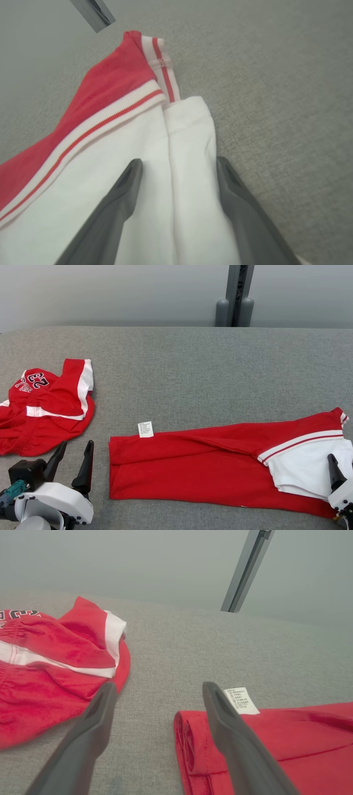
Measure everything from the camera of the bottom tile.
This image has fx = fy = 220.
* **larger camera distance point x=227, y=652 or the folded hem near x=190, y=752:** point x=227, y=652
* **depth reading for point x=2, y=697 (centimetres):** 15.1
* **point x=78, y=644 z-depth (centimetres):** 19.5
